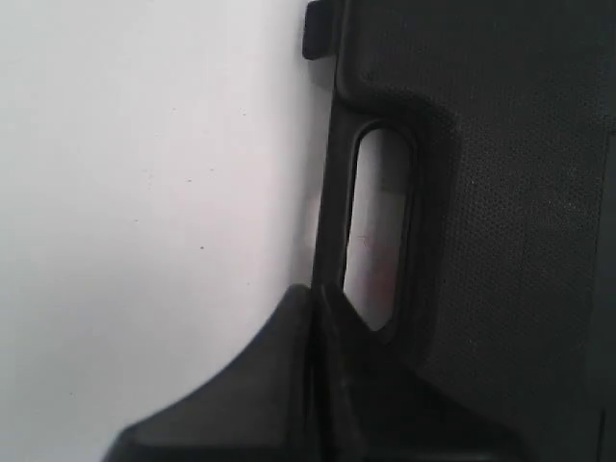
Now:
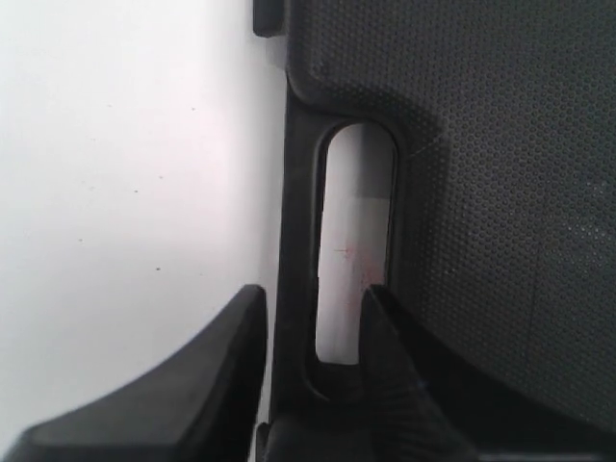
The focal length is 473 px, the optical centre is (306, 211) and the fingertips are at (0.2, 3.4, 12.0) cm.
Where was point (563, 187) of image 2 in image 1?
[545, 168]
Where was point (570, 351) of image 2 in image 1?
[553, 298]
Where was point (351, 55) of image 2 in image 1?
[391, 63]
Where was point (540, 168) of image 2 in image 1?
[528, 153]
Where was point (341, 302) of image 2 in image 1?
[361, 279]
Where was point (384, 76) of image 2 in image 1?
[415, 81]
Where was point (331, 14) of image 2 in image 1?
[377, 30]
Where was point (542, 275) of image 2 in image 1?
[529, 238]
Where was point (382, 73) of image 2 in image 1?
[413, 78]
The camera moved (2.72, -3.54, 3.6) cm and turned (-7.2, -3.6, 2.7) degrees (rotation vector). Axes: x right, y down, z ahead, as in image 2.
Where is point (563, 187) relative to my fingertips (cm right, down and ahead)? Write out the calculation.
In image 1: (545, 168)
Lens distortion: small
Without the rotation = (545, 168) rotated by (7.2, 3.6, -2.7) degrees = (585, 92)
Disparity in y = 92 − 187 = -95 px
Pixels from centre = 92 − 211 = -119 px
Depth = (focal length × move down − pixels from centre × move ahead) ÷ disparity = (473 × (-3.54) − (-119) × 3.6) ÷ (-95) = (-1674.42 − (-428.4)) ÷ (-95) = -1246.02 ÷ (-95) = 13.1 cm
Right of the camera = (x − centre x) × depth ÷ focal length = (563 − 306) × 13.1 ÷ 473 = 7.1 cm
Down from the camera = (y − centre y) × depth ÷ focal length = (187 − 211) × 13.1 ÷ 473 = -0.7 cm
Offset = (right, down, depth) − fingertips = (7.1, -0.7, 13.1) − (0.2, 3.4, 12.0) = (6.9, -4.1, 1.1) cm
If I closed now, would that point be between the fingertips? no
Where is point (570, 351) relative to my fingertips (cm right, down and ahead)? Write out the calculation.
In image 1: (553, 298)
Lens distortion: small
Without the rotation = (553, 298) rotated by (7.2, 3.6, -2.7) degrees = (591, 227)
Disparity in y = 227 − 351 = -124 px
Pixels from centre = 227 − 211 = 16 px
Depth = (focal length × move down − pixels from centre × move ahead) ÷ disparity = (473 × (-3.54) − 16 × 3.6) ÷ (-124) = (-1674.42 − 57.6) ÷ (-124) = -1732.02 ÷ (-124) = 14.0 cm
Right of the camera = (x − centre x) × depth ÷ focal length = (570 − 306) × 14.0 ÷ 473 = 7.8 cm
Down from the camera = (y − centre y) × depth ÷ focal length = (351 − 211) × 14.0 ÷ 473 = 4.1 cm
Offset = (right, down, depth) − fingertips = (7.8, 4.1, 14.0) − (0.2, 3.4, 12.0) = (7.6, 0.7, 2.0) cm
If I closed now, would that point be between the fingertips? no
